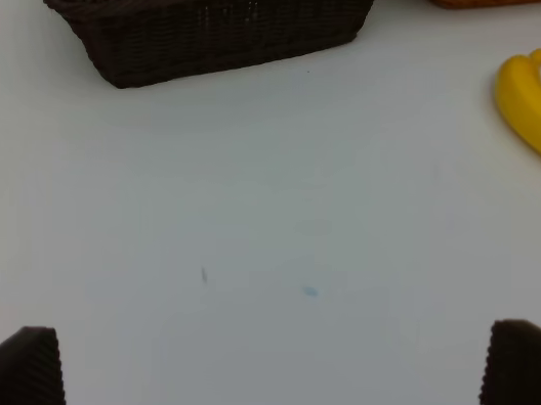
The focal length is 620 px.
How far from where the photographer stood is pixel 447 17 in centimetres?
57.5

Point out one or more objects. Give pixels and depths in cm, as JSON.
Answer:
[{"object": "dark basket", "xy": [219, 27], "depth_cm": 46.1}]

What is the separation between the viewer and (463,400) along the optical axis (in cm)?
34.5

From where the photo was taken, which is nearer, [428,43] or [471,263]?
[471,263]

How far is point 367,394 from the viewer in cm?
34.5

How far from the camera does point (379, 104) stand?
0.496 metres

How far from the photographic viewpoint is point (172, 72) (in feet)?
1.614

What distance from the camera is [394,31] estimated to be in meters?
0.559

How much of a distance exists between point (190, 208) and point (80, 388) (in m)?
0.136

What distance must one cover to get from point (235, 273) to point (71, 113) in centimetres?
19.2

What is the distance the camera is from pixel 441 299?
0.385 metres

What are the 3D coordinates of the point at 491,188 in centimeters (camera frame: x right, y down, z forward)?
(15.5, -1.0, 44.4)

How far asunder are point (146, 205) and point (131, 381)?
0.125m

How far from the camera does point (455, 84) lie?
0.516 meters

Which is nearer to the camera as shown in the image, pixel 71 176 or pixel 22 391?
pixel 22 391

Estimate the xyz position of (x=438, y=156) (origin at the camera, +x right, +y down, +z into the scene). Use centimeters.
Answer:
(12.3, -3.4, 46.2)

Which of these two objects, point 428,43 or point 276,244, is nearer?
point 276,244

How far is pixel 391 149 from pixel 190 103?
16.0 cm
